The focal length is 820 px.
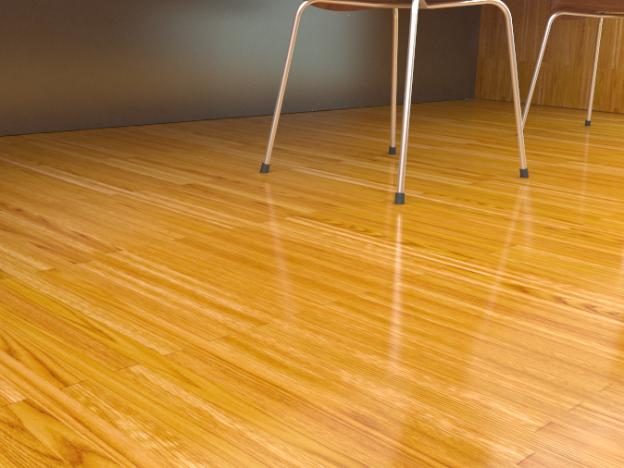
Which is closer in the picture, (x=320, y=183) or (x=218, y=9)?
(x=320, y=183)

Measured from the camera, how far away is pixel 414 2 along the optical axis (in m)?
1.41

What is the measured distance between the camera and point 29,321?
85 cm

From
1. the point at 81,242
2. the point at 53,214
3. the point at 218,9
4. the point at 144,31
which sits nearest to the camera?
the point at 81,242

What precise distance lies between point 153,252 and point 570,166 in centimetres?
113

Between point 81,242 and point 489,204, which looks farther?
point 489,204

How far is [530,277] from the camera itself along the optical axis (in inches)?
40.9

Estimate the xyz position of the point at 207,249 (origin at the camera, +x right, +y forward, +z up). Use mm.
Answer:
(-142, 1126, -21)

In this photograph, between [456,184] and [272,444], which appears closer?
[272,444]

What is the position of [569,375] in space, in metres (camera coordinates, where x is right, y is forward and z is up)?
(0.24, 0.76, -0.13)

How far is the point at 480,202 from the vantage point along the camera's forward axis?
57.7 inches

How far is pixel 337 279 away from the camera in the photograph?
3.32ft

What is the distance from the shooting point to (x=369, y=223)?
1.29 m

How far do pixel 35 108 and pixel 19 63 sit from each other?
0.40 feet

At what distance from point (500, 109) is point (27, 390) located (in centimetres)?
259

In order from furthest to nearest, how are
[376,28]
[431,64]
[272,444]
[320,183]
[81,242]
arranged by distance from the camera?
[431,64] > [376,28] > [320,183] > [81,242] > [272,444]

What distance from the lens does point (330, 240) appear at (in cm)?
119

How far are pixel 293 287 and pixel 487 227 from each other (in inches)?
17.0

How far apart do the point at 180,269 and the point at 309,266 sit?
163 millimetres

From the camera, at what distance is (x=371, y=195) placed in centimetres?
149

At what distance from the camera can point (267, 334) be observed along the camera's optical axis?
32.8 inches

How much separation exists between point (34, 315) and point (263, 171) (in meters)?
0.86

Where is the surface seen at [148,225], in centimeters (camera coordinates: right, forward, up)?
(-25, 124, 1)
